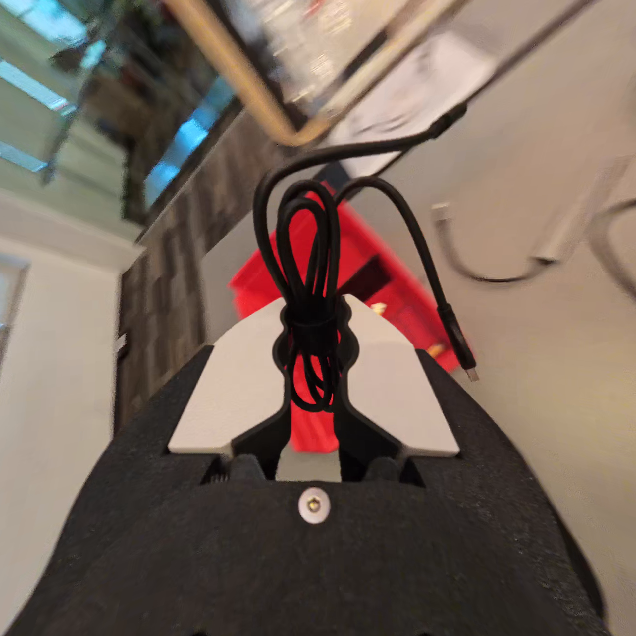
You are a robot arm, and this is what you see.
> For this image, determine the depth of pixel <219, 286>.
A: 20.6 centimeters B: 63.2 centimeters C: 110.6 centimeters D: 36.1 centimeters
B
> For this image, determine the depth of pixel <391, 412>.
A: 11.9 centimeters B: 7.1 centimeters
B
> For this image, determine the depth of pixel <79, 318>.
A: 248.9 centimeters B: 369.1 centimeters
A
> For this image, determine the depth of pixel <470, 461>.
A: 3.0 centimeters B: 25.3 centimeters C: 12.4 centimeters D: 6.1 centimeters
D
